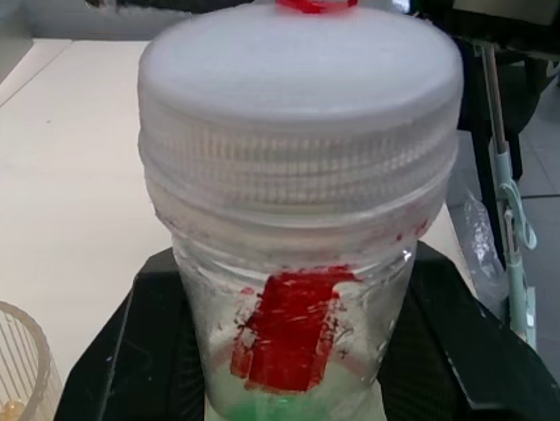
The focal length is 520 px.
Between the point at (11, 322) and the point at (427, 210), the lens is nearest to the point at (427, 210).
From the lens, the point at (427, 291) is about seven centimetres away.
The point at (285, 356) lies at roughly six centimetres from the camera.
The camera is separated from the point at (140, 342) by six centimetres.
